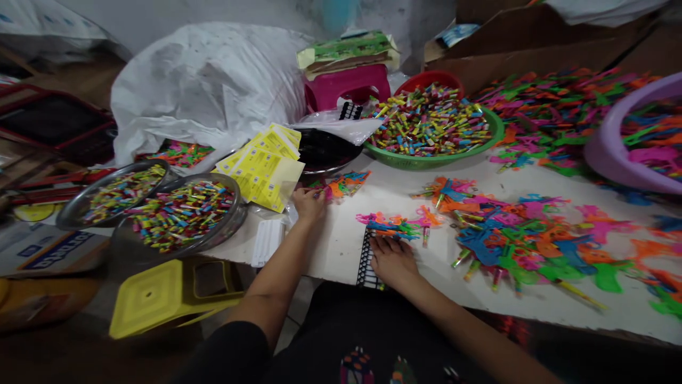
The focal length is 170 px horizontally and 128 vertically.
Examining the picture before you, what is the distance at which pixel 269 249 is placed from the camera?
1.349 ft

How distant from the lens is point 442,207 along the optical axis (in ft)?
1.441

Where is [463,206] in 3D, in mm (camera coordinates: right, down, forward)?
(310, 46, 401)

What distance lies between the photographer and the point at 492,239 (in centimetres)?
33.6

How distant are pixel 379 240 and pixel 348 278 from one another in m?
0.129

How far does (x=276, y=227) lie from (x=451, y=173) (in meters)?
0.549

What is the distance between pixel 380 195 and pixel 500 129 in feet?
1.142

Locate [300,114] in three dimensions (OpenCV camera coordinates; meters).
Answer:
(-0.135, -0.418, 0.686)

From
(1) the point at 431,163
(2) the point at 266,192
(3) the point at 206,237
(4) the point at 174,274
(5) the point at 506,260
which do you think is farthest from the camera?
(4) the point at 174,274

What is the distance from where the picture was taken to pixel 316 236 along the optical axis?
1.460 ft

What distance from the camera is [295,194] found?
1.421 feet

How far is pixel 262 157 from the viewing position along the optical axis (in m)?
0.539

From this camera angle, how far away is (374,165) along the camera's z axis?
22.06 inches

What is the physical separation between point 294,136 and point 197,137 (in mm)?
500

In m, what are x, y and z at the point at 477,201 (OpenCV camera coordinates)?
(0.357, 0.029, 0.418)

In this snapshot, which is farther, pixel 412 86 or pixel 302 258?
pixel 412 86

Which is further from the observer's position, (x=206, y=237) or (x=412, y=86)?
(x=412, y=86)

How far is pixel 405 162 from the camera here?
435 mm

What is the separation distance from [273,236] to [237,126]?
21.39 inches

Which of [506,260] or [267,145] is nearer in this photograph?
[506,260]

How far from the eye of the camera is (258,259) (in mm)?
398

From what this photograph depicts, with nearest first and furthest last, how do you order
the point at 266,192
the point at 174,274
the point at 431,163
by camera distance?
the point at 431,163 < the point at 266,192 < the point at 174,274

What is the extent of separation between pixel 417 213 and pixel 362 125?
1.067 ft
